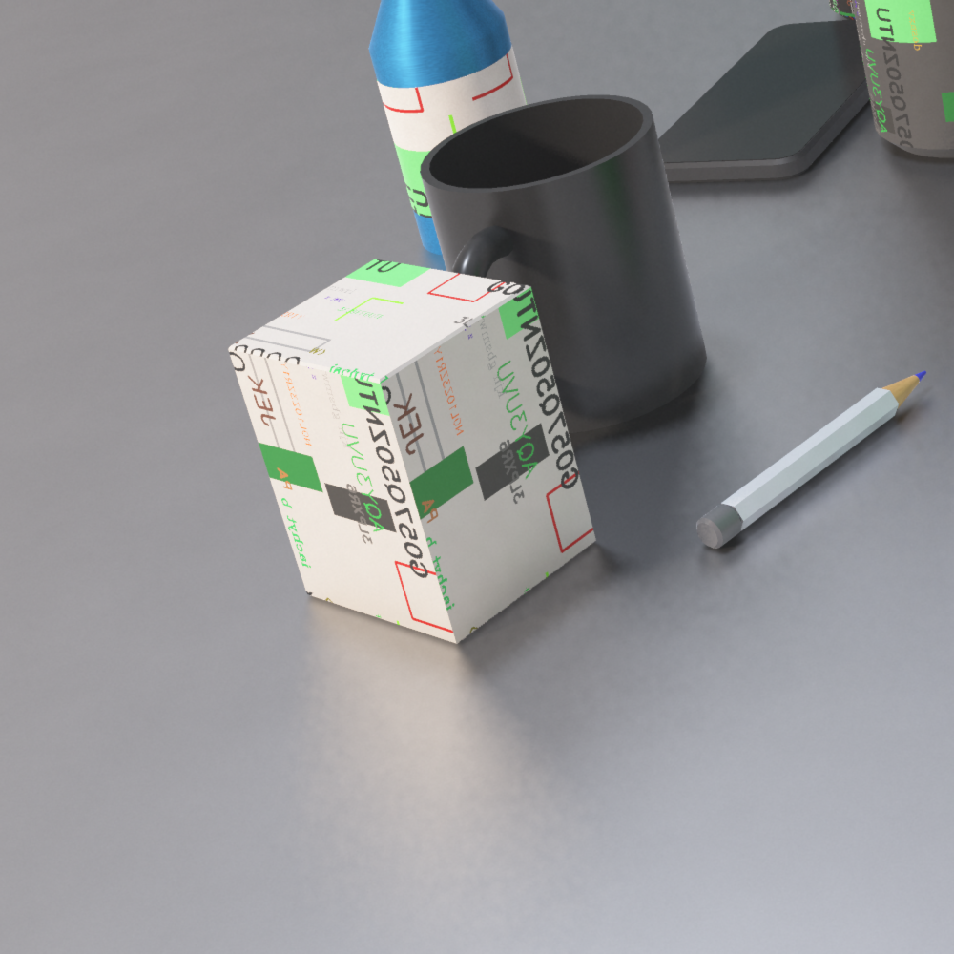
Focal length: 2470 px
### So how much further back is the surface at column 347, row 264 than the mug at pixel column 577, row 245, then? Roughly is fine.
198 mm

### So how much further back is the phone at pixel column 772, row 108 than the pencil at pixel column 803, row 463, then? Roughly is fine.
249 mm

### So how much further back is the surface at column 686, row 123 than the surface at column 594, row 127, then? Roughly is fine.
168 mm

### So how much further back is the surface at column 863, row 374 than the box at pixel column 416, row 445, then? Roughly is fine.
105 mm

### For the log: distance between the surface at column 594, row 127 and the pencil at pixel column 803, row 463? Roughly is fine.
149 mm

